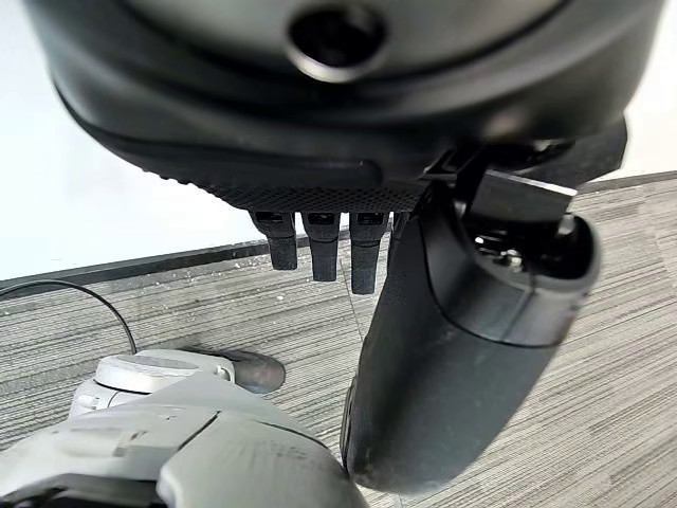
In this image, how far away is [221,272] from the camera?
54.7 cm

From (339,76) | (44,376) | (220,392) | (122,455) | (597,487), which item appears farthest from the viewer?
(597,487)

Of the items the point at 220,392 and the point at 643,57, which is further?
the point at 220,392

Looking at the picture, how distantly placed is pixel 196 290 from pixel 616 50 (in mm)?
573

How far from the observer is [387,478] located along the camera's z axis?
3.34 inches

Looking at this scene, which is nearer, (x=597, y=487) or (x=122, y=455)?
(x=122, y=455)

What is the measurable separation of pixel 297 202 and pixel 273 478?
0.084 meters

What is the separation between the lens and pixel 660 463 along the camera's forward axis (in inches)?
30.06

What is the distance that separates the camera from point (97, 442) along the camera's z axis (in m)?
0.107

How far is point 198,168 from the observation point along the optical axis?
0.062 meters

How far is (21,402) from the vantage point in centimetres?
44.5

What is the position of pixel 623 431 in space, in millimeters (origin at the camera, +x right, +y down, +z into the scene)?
(636, 389, 743)

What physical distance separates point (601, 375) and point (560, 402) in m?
0.146

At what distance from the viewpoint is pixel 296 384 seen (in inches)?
21.91

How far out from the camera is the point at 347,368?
589mm

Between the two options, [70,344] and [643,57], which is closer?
[643,57]

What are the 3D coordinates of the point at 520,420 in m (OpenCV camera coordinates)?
(0.350, 0.322, 0.663)

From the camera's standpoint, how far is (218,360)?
1.615 feet

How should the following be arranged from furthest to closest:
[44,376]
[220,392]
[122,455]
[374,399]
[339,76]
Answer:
[44,376], [220,392], [122,455], [374,399], [339,76]

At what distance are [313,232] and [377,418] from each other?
8.1 centimetres

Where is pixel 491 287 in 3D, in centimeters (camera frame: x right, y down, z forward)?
(2.2, 0.3, 5.1)

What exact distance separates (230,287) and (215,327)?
2.74 inches

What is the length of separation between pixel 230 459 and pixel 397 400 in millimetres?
67
